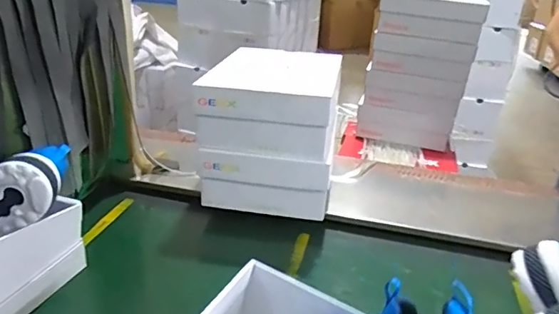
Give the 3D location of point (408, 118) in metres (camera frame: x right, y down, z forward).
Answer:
(0.416, -0.123, 1.509)

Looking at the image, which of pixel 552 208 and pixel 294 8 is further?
pixel 294 8

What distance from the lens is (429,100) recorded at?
1.478 m

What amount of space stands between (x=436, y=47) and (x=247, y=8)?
87.7cm

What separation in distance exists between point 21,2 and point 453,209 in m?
0.867

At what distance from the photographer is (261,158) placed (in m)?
0.795

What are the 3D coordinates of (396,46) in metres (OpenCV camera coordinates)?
(0.359, -0.339, 1.427)

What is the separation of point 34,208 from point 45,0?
31.2 centimetres

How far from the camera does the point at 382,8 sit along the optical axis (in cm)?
139.7

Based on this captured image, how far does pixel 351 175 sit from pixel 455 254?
0.277 metres

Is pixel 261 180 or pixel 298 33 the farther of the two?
pixel 298 33

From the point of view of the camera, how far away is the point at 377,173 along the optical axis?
100.3 centimetres

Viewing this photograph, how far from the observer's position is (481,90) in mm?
2054

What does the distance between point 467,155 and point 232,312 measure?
1910mm

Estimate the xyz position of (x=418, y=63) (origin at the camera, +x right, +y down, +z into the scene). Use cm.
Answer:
(42.9, -28.6, 143.4)

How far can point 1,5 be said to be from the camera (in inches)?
23.84

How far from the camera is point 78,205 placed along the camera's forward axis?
671mm

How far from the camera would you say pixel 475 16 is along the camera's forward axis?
1.330 meters

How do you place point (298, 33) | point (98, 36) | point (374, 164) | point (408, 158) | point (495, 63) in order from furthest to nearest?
point (298, 33)
point (495, 63)
point (408, 158)
point (374, 164)
point (98, 36)

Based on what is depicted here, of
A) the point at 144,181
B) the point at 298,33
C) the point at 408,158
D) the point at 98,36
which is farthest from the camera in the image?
the point at 298,33

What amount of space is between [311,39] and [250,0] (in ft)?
1.845

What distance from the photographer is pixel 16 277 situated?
0.588m

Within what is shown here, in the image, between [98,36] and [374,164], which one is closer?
[98,36]
